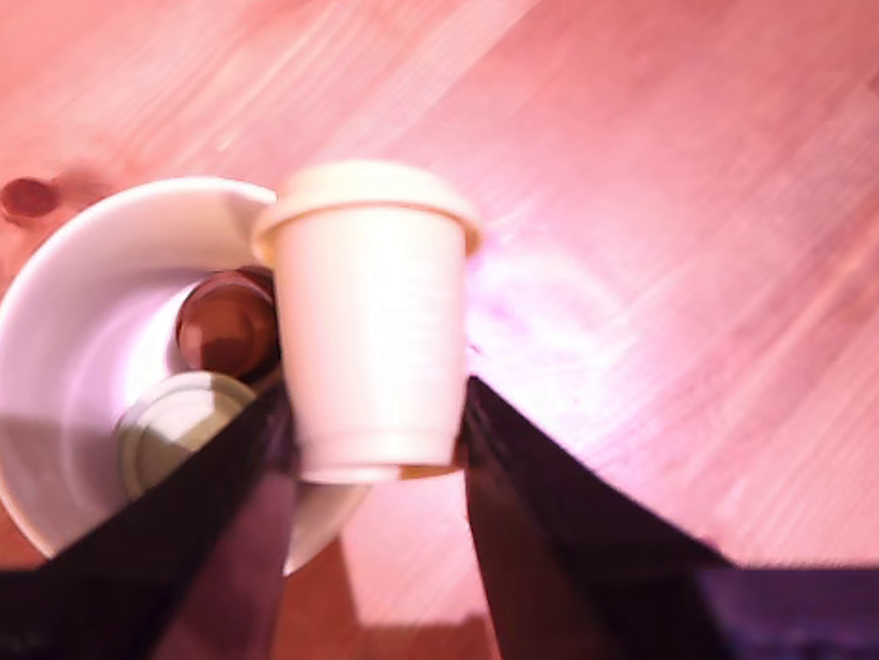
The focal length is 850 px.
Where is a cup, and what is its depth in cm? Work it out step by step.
Position in the image: (365, 243)
Edge pixels: (281, 334), (462, 304)
Size in the image = sqrt((462 - 281)**2 + (334 - 304)**2) = 183 px
True size ~ 2.6 cm
Distance = focal length * true size / size in the image = 850 * 2.6 / 183 = 12.1 cm
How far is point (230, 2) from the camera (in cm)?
26.7
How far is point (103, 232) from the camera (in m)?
0.177
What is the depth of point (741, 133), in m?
0.262
